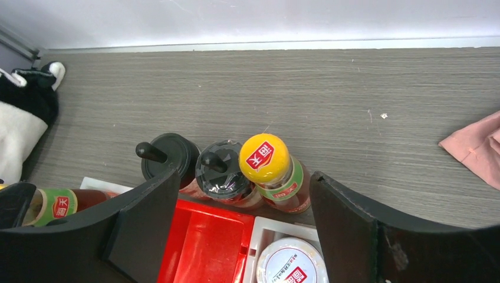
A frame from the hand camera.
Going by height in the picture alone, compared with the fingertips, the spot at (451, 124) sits higher.
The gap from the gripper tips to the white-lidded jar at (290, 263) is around 4.7 in.
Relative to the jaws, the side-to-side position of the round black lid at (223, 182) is 0.8 in to the left.
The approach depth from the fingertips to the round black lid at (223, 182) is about 2.0 in.
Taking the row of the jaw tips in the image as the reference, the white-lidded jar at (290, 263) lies below it.
